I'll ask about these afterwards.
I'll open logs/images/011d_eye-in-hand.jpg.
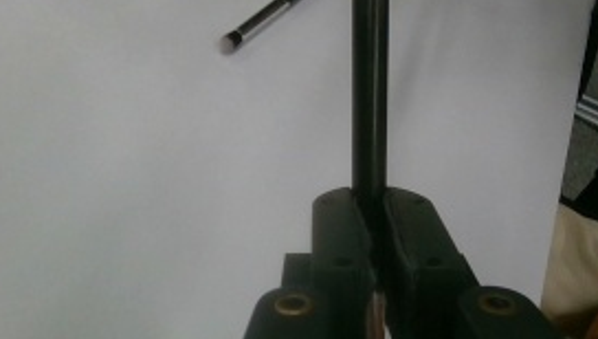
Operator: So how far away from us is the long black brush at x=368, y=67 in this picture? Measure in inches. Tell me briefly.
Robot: It's 3.2 inches away.
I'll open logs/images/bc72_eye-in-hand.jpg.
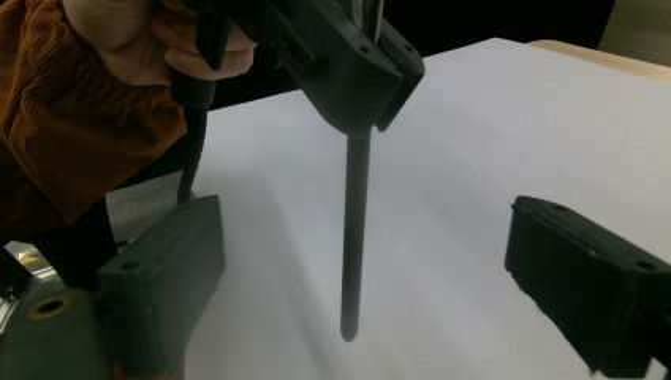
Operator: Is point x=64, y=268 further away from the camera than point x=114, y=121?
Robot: Yes.
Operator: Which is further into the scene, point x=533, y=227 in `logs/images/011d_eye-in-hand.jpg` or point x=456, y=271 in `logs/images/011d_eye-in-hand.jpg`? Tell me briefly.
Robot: Point x=533, y=227 in `logs/images/011d_eye-in-hand.jpg` sits farther back.
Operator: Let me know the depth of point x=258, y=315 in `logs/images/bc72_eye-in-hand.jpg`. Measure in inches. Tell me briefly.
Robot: Point x=258, y=315 in `logs/images/bc72_eye-in-hand.jpg` sits about 8.3 inches away.
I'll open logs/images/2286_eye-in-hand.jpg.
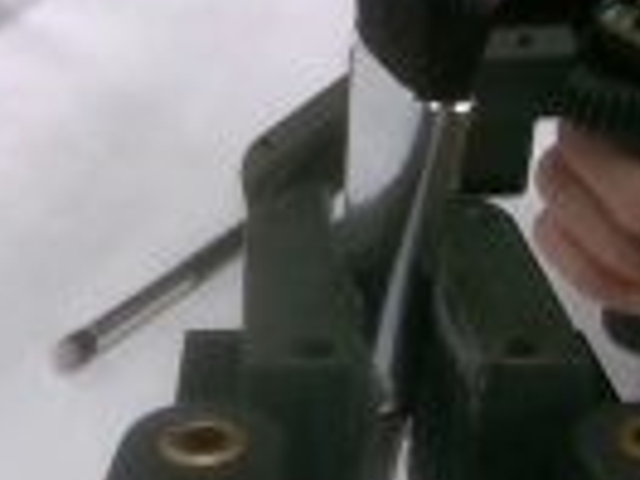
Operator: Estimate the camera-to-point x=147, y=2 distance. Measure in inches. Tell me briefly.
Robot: Point x=147, y=2 sits about 17.2 inches away.
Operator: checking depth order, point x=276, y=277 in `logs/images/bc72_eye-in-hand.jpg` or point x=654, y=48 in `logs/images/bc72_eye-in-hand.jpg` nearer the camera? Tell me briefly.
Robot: That would be point x=276, y=277 in `logs/images/bc72_eye-in-hand.jpg`.
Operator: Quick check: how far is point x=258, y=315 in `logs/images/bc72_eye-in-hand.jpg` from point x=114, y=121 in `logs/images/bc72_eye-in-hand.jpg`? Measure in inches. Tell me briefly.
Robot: About 5.9 inches apart.
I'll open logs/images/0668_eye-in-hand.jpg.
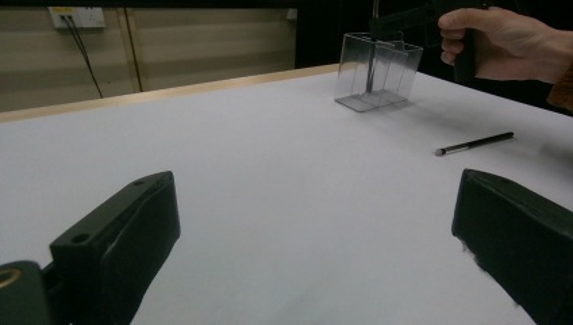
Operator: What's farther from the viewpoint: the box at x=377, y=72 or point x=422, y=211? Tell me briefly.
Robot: I think the box at x=377, y=72.
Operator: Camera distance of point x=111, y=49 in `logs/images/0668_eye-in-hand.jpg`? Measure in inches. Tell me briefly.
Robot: About 49.0 inches from the camera.
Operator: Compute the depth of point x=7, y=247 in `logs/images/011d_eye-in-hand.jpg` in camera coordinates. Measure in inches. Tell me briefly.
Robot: 7.4 inches, roughly.
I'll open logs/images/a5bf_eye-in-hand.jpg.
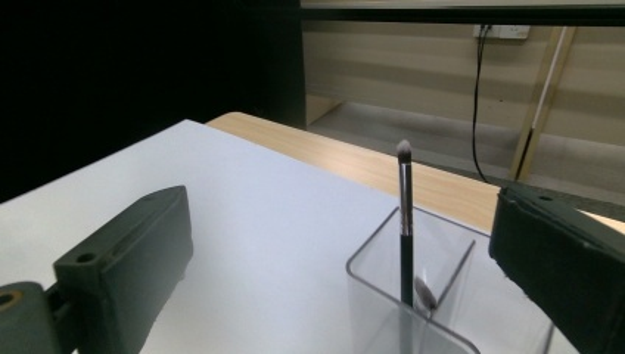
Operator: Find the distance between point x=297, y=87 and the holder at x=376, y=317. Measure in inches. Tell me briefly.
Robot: About 49.5 inches, straight-line.
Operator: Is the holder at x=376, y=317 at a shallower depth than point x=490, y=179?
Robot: Yes.
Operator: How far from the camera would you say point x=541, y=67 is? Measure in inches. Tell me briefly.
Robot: Depth: 42.5 inches.
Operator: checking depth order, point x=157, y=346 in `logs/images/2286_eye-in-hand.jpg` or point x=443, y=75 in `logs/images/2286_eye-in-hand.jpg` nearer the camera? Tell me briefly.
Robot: Point x=443, y=75 in `logs/images/2286_eye-in-hand.jpg` is nearer.
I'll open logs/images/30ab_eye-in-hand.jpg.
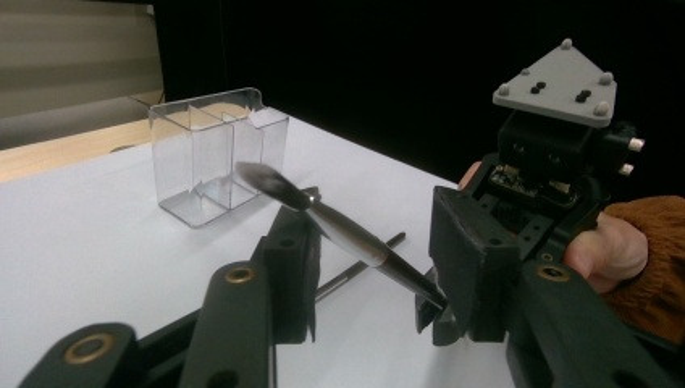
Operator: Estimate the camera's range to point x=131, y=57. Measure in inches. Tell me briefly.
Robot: Roughly 56.5 inches from the viewpoint.
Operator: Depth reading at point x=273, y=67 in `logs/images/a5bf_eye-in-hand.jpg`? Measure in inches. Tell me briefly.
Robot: Roughly 46.6 inches from the viewpoint.
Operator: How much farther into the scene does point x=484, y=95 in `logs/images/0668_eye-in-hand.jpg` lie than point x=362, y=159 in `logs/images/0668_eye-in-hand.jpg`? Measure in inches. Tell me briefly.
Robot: 9.0 inches more distance.
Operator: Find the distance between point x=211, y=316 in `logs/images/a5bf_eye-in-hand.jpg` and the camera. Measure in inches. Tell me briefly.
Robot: It's 10.0 inches away.
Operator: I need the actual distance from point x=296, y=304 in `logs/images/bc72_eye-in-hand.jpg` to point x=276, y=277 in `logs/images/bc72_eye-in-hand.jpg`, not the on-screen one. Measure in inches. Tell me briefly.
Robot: I get 1.1 inches.
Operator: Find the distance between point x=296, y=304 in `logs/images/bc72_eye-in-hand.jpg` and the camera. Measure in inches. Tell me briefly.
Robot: I'd estimate 8.4 inches.
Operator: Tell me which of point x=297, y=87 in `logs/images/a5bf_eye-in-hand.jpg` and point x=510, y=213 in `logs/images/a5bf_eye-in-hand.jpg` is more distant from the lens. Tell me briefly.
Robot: Point x=297, y=87 in `logs/images/a5bf_eye-in-hand.jpg`, by depth.
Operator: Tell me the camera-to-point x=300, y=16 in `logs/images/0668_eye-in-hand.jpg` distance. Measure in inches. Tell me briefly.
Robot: Roughly 52.2 inches from the viewpoint.
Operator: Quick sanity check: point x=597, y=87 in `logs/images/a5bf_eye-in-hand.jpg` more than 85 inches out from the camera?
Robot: No.
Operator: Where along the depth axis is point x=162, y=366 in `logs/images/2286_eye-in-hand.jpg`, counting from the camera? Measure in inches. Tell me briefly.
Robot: Its depth is about 11.8 inches.
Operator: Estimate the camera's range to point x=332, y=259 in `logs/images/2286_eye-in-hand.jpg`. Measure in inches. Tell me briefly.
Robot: Approximately 3.5 inches.
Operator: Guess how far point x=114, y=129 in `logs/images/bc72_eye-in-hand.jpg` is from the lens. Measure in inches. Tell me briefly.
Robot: The depth is 8.5 inches.
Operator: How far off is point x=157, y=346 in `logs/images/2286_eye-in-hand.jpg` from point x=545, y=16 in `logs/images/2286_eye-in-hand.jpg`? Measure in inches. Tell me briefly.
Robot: 5.7 inches
